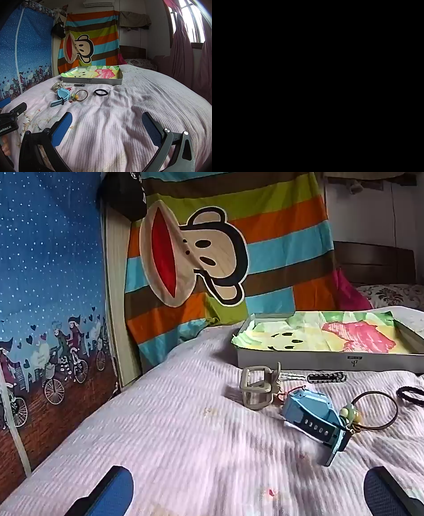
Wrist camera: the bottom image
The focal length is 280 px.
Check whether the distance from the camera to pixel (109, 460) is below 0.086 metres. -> no
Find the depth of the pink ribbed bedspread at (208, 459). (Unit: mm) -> 207 millimetres
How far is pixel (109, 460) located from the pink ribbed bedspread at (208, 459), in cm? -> 7.9 centimetres
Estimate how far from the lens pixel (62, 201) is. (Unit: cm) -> 87.3 centimetres
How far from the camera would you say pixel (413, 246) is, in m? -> 1.524 metres
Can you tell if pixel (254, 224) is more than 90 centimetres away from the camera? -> yes
